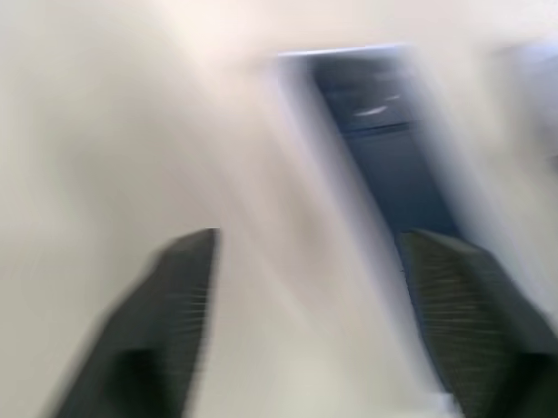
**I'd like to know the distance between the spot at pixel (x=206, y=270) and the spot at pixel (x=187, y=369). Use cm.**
approx 2.3 cm

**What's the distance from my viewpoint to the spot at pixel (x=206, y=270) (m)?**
It's about 0.089 m away.

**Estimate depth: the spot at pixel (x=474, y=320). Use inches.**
The camera is 2.6 in from the spot at pixel (x=474, y=320).

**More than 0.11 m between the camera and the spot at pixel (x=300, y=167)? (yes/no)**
Yes.

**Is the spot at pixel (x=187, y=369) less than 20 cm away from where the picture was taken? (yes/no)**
Yes.

